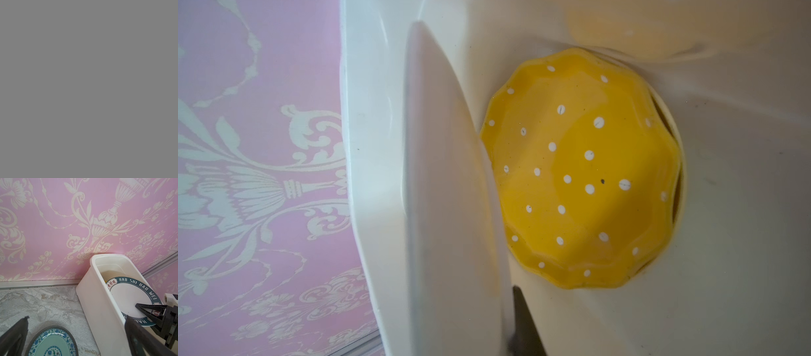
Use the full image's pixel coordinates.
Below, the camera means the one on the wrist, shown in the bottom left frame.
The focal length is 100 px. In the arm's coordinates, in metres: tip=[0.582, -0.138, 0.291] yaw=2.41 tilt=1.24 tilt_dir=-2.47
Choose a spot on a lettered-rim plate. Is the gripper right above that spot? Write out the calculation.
Lettered-rim plate: pixel (127, 295)
Spot straight below the gripper: (33, 349)
Error right in the picture ~ 0.267 m
Error up in the picture ~ 0.138 m
Picture right, in the arm's axes = (cos(yaw), sin(yaw)) = (cos(2.41), sin(2.41)) = (-0.744, 0.668)
Picture up, in the arm's axes = (-sin(yaw), cos(yaw)) = (-0.668, -0.744)
Move = error right * picture right + error up * picture up = 0.267 * (-0.744, 0.668) + 0.138 * (-0.668, -0.744) = (-0.291, 0.076) m
New position = tip + move = (0.582, -0.138) + (-0.291, 0.076) = (0.291, -0.062) m
Length of the move = sqrt((-0.291)**2 + 0.076**2) = 0.301 m
Lined up (within 0.02 m)? 0.301 >= 0.02, so no
